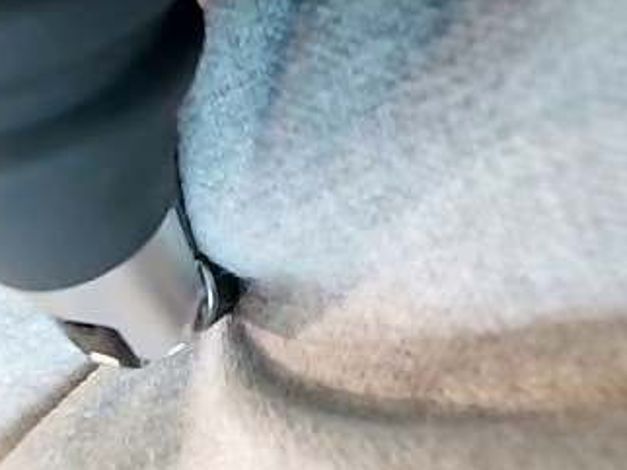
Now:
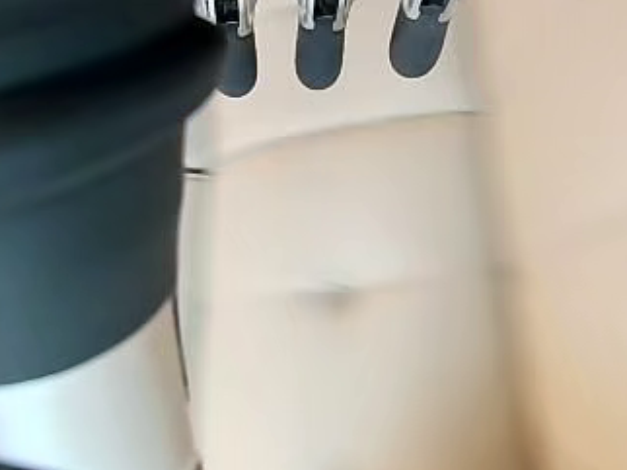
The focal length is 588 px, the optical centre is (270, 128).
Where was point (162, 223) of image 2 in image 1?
on the gripper
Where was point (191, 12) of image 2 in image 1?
on the gripper
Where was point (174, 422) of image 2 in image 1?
on the gripper
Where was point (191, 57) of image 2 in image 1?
on the gripper
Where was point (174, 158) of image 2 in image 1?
on the gripper
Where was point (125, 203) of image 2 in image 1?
on the gripper
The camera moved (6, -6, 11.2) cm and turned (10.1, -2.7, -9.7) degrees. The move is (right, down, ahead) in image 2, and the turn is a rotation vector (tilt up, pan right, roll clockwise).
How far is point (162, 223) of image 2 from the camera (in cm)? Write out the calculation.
Match in image 1: it moves with the camera, so can't triangulate
Estimated depth: about 6.7 cm
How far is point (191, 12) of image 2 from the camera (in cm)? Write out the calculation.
Match in image 1: it moves with the camera, so can't triangulate
Estimated depth: about 6.3 cm
